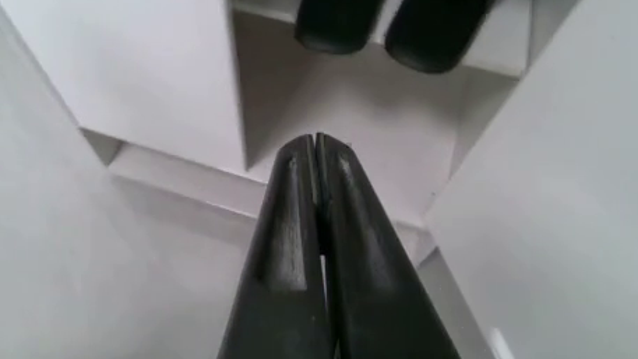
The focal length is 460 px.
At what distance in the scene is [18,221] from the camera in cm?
80.2

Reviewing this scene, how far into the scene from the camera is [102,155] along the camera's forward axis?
81.7 cm

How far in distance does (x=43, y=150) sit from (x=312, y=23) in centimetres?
65.5

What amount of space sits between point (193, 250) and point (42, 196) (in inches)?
12.17

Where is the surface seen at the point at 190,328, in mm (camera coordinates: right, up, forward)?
(-217, -251, 755)

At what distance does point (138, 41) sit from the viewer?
497mm

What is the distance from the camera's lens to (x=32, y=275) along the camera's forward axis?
0.770m

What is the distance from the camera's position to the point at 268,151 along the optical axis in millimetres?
715

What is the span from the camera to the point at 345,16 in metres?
0.490

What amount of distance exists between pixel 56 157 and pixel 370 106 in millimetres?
606

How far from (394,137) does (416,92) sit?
0.085 meters

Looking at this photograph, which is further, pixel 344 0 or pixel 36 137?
pixel 36 137

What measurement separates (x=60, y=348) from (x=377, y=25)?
0.709 metres

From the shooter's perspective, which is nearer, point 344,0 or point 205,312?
point 344,0

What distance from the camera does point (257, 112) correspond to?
0.744 metres

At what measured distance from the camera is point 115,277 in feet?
2.547

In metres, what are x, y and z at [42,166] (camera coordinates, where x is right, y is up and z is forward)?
(-0.535, 0.024, 0.841)

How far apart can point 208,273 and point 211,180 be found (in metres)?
0.169

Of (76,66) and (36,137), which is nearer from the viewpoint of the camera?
(76,66)

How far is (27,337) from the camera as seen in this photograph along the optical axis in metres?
0.736

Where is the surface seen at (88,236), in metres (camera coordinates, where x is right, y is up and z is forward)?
(-0.419, -0.104, 0.798)
